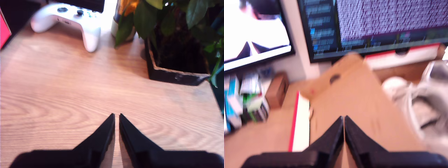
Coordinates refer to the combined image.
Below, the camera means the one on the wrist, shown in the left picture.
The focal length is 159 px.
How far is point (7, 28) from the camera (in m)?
0.32
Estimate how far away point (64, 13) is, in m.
0.35
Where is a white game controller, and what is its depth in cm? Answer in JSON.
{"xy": [70, 20], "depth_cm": 34.7}
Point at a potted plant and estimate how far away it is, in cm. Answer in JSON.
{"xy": [175, 52], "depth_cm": 38.2}
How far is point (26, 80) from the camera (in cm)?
29.5
